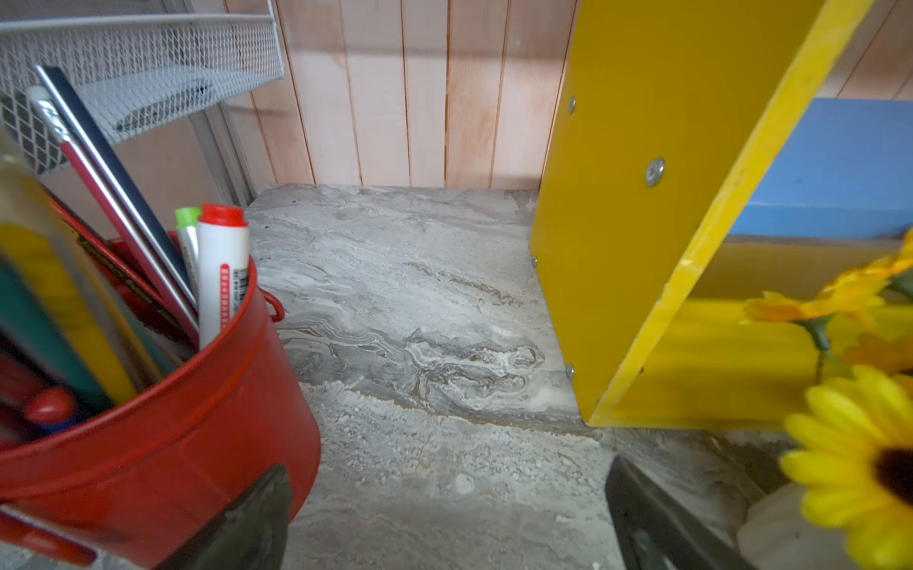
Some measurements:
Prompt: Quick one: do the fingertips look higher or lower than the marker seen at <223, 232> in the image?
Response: Lower.

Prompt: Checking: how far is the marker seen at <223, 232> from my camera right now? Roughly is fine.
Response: Approximately 11 centimeters.

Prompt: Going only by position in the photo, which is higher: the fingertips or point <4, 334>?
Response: Point <4, 334>.

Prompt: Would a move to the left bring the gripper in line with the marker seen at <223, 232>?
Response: Yes.

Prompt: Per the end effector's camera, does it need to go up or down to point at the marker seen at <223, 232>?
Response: Up.

